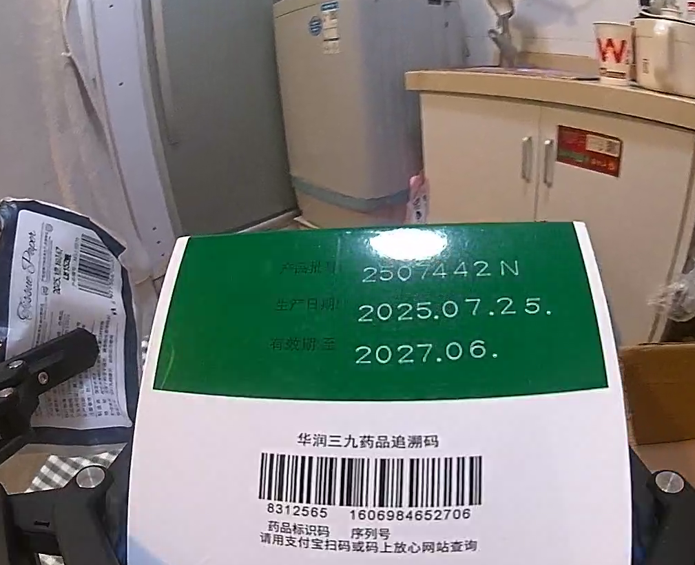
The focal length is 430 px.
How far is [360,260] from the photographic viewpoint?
80 millimetres

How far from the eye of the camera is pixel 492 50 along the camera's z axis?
3.715 ft

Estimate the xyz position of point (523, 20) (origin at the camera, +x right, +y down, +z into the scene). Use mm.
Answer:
(523, -801, 1038)

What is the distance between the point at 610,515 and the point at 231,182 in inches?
57.95

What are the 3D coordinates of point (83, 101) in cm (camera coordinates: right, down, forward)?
(-74.9, -49.1, 94.2)

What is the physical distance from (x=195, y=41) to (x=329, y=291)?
4.538 ft

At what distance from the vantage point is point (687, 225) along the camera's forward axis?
0.597 m

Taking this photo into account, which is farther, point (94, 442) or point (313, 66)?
point (313, 66)

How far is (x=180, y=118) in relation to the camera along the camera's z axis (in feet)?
3.952

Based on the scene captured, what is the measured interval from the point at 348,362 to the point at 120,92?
4.321 feet

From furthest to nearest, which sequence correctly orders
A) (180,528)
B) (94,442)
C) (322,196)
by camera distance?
(322,196) > (94,442) > (180,528)

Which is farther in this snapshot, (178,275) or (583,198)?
(583,198)

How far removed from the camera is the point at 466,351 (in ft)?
0.226

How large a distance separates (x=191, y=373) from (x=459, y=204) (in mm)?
1046

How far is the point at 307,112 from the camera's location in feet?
4.059

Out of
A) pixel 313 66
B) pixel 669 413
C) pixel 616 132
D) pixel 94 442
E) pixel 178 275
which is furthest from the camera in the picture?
pixel 313 66

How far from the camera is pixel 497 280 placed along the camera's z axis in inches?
2.91

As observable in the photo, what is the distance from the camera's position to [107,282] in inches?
7.47

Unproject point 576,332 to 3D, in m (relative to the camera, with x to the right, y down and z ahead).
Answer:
(0.040, 0.009, 0.067)

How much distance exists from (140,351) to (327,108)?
1089mm

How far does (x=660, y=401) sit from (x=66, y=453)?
47.9 centimetres

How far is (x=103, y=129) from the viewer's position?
1.027 m

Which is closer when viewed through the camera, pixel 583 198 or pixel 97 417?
pixel 97 417
